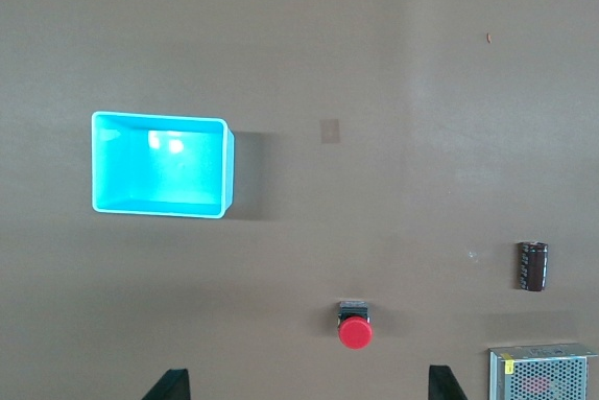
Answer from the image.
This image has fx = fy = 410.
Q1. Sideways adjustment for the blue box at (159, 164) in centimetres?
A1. Left 21.6 centimeters.

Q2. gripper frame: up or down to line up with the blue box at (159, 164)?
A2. Up.

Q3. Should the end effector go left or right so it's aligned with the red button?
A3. Right.

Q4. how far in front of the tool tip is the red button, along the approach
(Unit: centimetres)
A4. 30.0 centimeters.

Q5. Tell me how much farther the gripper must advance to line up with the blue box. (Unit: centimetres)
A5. 35.7 centimeters.

